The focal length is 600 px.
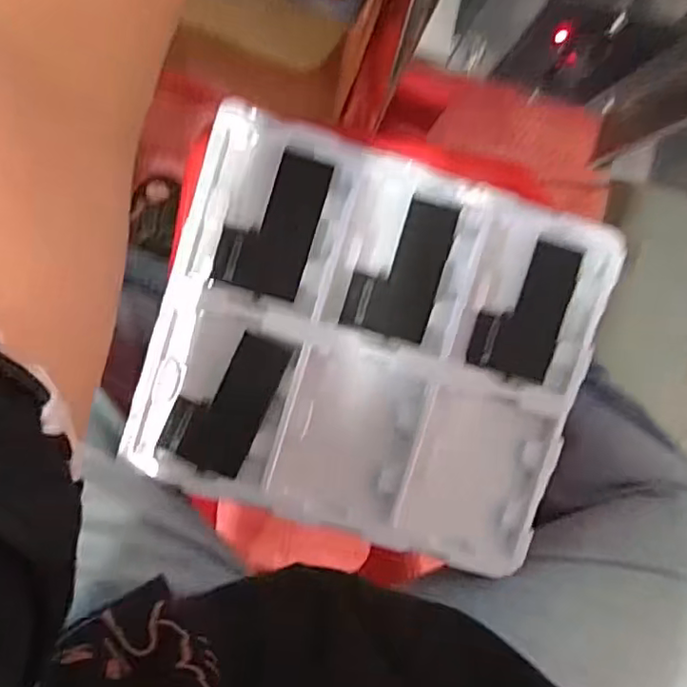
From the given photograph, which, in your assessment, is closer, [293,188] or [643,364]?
[293,188]

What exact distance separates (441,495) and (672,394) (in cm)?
77.1

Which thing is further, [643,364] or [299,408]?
[643,364]

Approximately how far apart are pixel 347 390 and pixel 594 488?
0.252 metres

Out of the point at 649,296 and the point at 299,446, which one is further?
the point at 649,296

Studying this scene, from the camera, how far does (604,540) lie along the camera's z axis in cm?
50.2

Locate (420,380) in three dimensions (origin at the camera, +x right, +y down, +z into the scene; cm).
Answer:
(5.8, 2.8, 45.4)

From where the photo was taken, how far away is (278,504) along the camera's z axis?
45.1 centimetres

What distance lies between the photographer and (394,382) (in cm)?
45.4

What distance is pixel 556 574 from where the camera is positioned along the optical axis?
0.500 metres

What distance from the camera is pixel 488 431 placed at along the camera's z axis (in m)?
0.465

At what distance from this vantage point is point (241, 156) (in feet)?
1.413

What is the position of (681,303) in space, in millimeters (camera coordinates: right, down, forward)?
(563, -67, 993)

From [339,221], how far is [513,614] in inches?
13.68

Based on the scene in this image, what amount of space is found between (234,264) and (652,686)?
1.440ft

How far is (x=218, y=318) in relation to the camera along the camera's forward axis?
0.436 meters

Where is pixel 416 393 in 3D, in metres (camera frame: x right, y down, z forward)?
(0.056, 0.038, 0.455)

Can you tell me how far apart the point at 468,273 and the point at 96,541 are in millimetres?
325

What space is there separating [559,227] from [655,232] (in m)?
0.632

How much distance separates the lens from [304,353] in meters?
0.445

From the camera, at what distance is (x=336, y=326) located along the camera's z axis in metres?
0.447
